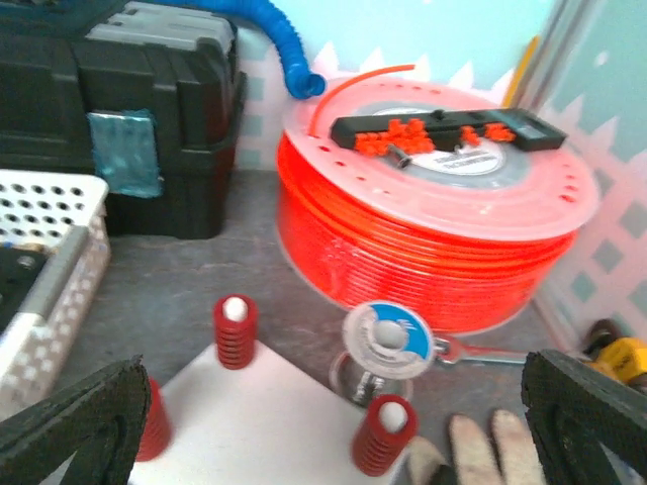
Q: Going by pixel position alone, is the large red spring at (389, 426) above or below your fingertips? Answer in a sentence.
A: In the 2D image, the large red spring at (389, 426) is below the fingertips.
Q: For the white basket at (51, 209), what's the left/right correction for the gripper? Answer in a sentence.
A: The off-center distance of the white basket at (51, 209) from the gripper centerline is 23.2 centimetres to the left.
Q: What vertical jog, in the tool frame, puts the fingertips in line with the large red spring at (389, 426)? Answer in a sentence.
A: The gripper's vertical error to the large red spring at (389, 426), expressed in its own frame, is 11.8 centimetres down.
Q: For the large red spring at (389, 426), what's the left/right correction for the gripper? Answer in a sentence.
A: The off-center distance of the large red spring at (389, 426) from the gripper centerline is 3.6 centimetres to the right.
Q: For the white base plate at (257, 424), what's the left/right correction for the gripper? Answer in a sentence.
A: The off-center distance of the white base plate at (257, 424) from the gripper centerline is 4.5 centimetres to the left.
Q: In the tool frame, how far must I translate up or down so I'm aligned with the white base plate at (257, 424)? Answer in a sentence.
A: The gripper's vertical error to the white base plate at (257, 424), expressed in its own frame, is 15.4 centimetres down.
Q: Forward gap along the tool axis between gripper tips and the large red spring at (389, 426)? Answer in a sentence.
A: The remaining forward travel before the fingers are even with the large red spring at (389, 426) is 7.8 centimetres.
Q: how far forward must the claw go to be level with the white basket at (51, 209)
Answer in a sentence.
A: Looking down the gripper's axis, the fingertips are behind the white basket at (51, 209) by 22.9 centimetres.
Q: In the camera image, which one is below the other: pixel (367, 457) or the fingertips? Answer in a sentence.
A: In the camera image, pixel (367, 457) is below the fingertips.
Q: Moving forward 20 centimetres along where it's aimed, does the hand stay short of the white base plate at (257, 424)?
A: no
